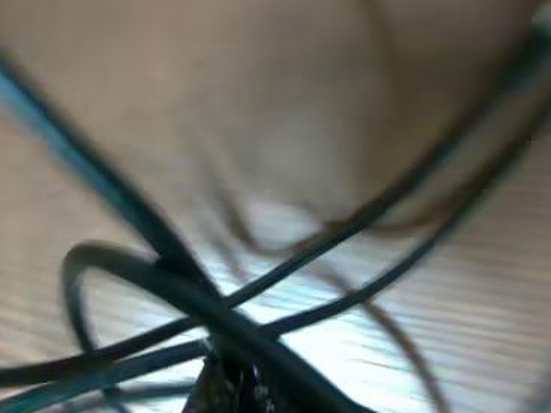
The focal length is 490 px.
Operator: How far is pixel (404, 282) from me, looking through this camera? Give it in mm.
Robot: Approx. 176 millimeters.
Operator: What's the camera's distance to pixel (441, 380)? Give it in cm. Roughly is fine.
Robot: Approx. 18 centimeters.
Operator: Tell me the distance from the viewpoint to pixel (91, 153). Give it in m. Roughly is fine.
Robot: Approx. 0.19 meters.
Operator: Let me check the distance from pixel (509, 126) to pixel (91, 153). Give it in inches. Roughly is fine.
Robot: Approx. 6 inches.
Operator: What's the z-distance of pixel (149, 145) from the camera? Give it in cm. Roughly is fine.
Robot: Approx. 19 centimeters.
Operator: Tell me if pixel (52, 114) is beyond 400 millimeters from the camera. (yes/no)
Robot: No.
